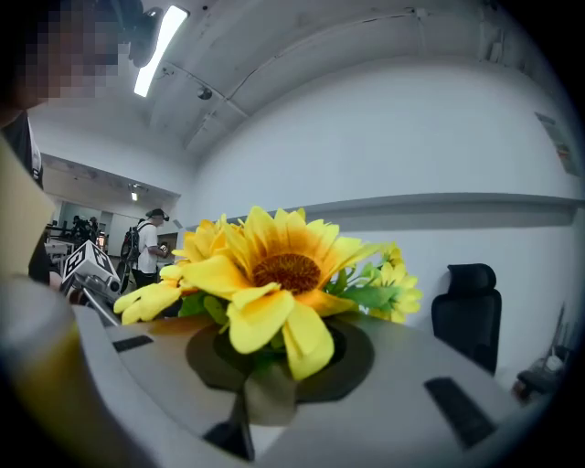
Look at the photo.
[request] Is point column 341, row 126 less than 2m from the camera?
[reply] Yes
[request] Point column 186, row 197 and point column 341, row 126: distance? [metres]
[reply] They're about 2.82m apart.
[request] Straight-line distance, point column 374, row 234 to point column 243, row 164? [metres]
[reply] 1.43m
